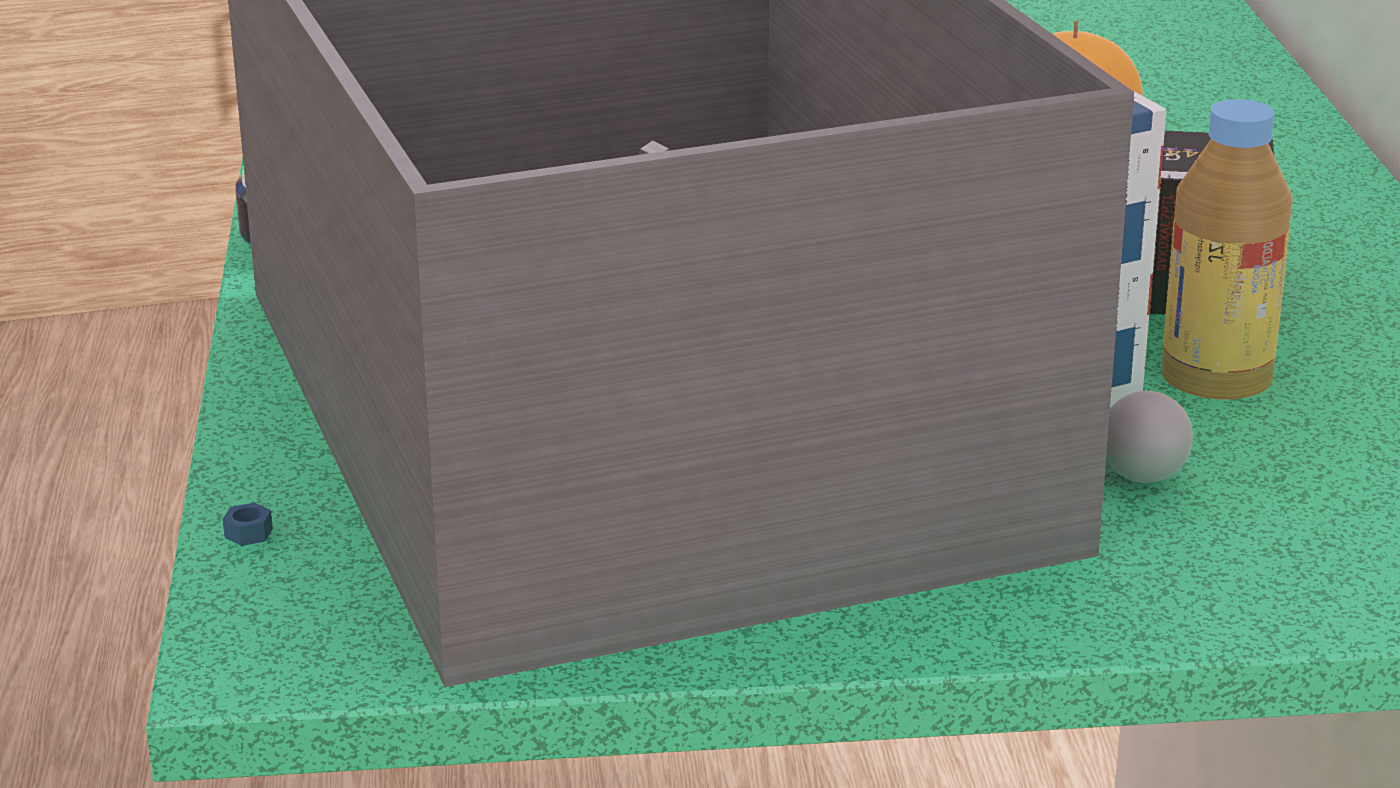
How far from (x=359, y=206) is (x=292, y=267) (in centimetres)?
20.2

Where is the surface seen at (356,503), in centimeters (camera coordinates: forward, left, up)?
(119.6, 15.9, -5.1)

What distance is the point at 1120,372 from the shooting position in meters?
1.257

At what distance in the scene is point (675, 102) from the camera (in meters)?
1.425

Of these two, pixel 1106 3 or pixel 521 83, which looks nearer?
pixel 521 83

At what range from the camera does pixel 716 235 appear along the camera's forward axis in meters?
1.014

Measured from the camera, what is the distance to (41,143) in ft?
10.788

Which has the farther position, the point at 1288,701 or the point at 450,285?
the point at 1288,701

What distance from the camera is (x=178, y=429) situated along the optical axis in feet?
10.246

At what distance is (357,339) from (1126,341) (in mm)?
376

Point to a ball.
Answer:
(1148,437)

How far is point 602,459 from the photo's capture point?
1041 mm

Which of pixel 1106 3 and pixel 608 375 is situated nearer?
pixel 608 375

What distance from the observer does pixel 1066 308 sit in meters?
1.087

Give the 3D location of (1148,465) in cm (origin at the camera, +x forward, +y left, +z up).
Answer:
(118.9, -20.6, -3.3)

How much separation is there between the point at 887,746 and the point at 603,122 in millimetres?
1247

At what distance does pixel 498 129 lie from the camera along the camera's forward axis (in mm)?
1396

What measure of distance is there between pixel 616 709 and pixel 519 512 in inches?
3.63
